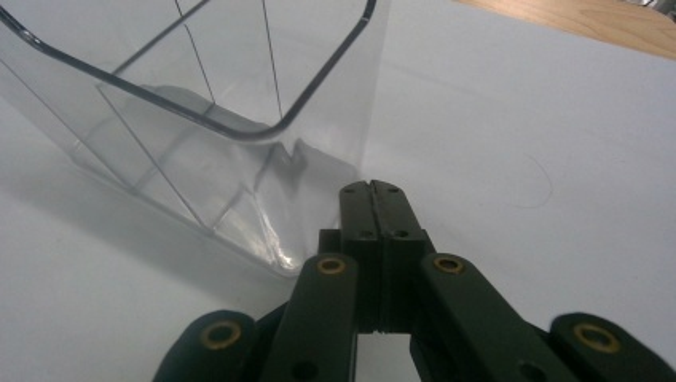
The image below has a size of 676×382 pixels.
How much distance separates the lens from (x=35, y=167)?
0.517 ft

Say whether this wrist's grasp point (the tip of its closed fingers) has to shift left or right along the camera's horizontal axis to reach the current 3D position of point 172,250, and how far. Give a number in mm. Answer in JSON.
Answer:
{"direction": "left", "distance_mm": 75}

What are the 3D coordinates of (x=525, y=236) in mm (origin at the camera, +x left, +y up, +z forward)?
(-80, -20, 147)

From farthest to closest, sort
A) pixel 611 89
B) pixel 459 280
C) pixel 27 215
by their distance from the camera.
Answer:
pixel 611 89, pixel 27 215, pixel 459 280

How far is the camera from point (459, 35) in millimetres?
215

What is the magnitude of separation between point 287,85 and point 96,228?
0.117m

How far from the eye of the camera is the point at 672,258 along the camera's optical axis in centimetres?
14.4

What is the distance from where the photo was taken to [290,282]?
0.131 meters

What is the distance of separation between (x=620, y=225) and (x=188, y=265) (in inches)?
7.28

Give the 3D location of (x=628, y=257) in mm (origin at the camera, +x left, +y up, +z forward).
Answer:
(-122, -28, 144)

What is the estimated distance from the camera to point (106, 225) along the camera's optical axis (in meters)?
0.145

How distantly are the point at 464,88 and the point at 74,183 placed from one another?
199mm

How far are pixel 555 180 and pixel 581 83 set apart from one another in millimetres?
75

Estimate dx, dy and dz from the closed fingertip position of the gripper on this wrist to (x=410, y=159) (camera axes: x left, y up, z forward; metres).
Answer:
(-0.026, 0.021, 0.053)

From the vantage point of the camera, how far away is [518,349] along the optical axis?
0.050 metres

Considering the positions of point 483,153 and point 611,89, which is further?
point 611,89

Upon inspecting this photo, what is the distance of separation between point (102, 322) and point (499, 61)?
234 millimetres

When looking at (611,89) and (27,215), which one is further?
(611,89)

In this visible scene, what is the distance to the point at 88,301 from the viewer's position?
0.129 metres

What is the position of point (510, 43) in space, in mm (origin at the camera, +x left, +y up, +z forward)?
(-107, 91, 212)

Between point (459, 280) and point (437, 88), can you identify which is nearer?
point (459, 280)

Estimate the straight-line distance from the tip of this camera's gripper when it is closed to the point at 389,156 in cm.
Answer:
6.0

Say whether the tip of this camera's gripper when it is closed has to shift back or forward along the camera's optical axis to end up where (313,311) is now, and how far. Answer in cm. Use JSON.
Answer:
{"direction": "back", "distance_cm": 5.4}

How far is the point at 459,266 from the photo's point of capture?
71mm

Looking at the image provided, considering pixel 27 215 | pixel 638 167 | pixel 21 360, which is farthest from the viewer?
pixel 638 167

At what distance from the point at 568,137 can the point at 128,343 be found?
0.706 feet

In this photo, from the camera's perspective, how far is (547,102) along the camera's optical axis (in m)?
0.187
